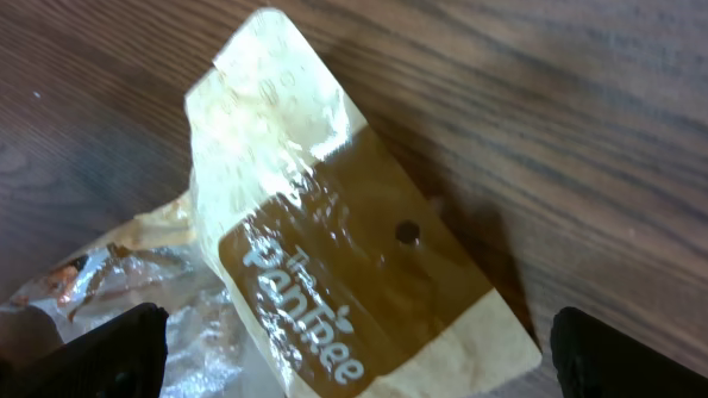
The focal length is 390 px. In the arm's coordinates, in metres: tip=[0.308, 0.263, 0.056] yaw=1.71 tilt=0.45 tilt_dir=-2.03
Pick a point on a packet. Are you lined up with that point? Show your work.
Packet: pixel (380, 321)
Going straight down, the gripper lands at: (400, 281)
Error right in the image ≈ -0.005 m
Error up in the image ≈ -0.013 m
Image right, in the arm's axes = (cos(yaw), sin(yaw)) = (cos(1.71), sin(1.71)) = (-0.139, 0.990)
Image up, in the arm's axes = (-sin(yaw), cos(yaw)) = (-0.990, -0.139)
Move = error right × image right + error up × image up = -0.005 × (-0.139, 0.990) + (-0.013) × (-0.990, -0.139) = (0.014, -0.003) m
New position = tip + move = (0.308, 0.263) + (0.014, -0.003) = (0.322, 0.260) m
Distance to move = √(0.014² + (-0.003)²) = 0.014 m
Lined up (within 0.02 m)? 0.014 < 0.02, so yes
